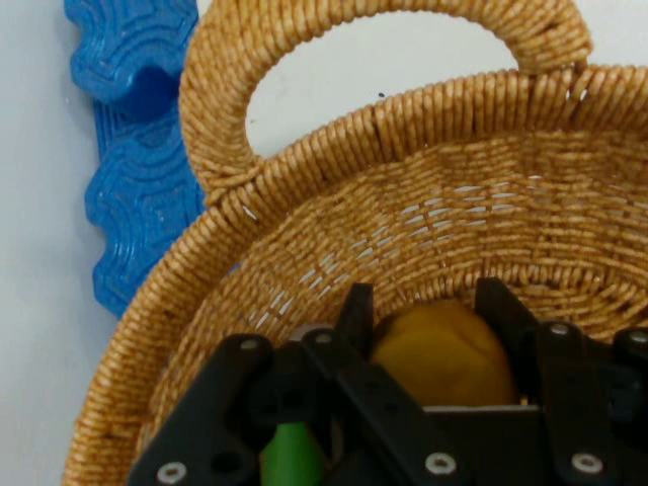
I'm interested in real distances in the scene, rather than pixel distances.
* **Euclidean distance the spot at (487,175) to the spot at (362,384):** 104 mm
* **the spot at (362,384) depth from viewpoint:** 118 mm
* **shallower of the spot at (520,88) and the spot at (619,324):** The spot at (520,88)
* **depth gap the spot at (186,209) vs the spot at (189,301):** 168 mm
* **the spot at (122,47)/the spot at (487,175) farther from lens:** The spot at (122,47)
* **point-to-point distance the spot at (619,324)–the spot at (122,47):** 340 mm
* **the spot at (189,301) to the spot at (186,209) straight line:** 176 mm
